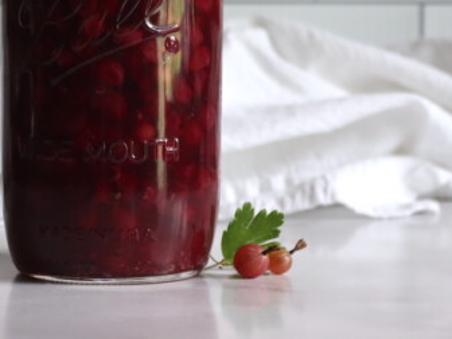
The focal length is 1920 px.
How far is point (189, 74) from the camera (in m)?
0.715
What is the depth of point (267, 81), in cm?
101.2
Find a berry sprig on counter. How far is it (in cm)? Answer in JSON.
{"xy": [256, 244], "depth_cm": 74.5}
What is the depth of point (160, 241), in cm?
71.0
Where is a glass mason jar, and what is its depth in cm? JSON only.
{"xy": [113, 31], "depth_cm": 69.9}
